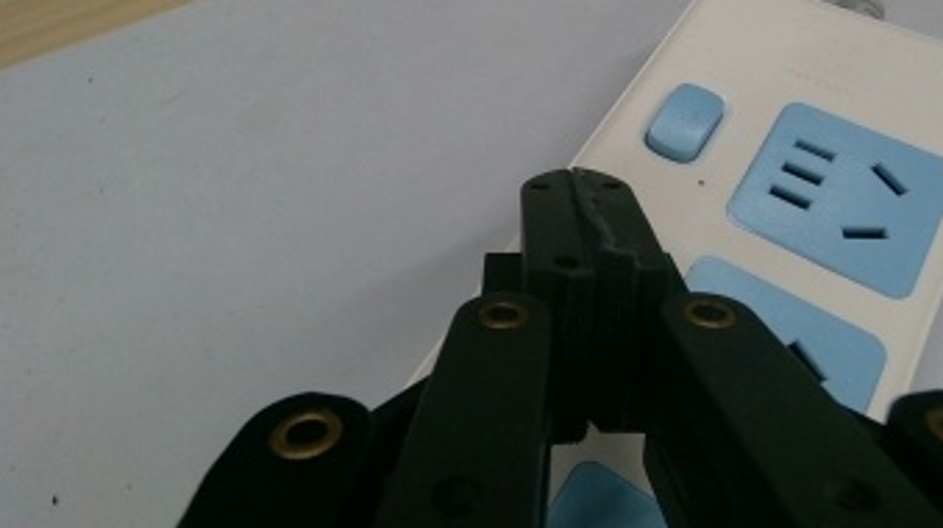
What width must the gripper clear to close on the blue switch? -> 1.2 cm
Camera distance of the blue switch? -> 12.2 cm
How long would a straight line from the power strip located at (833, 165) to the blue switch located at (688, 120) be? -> 2.9 cm
